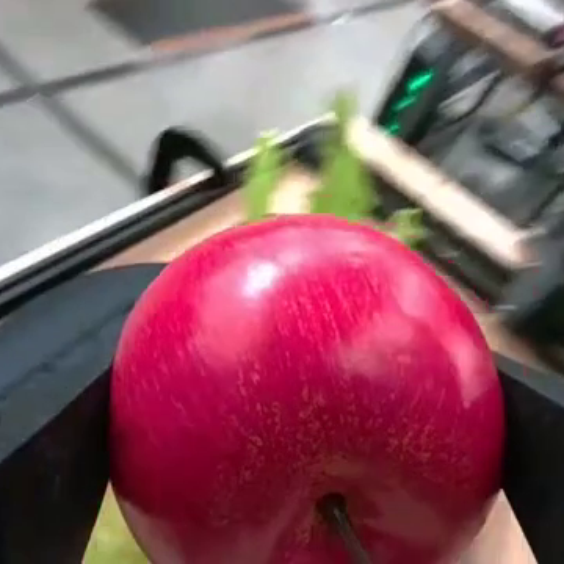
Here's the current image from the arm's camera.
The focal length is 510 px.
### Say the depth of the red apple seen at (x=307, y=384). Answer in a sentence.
It's roughly 7.6 centimetres from the lens.

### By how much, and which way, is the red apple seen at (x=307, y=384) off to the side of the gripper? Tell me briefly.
Roughly 0.3 centimetres left for the red apple seen at (x=307, y=384).

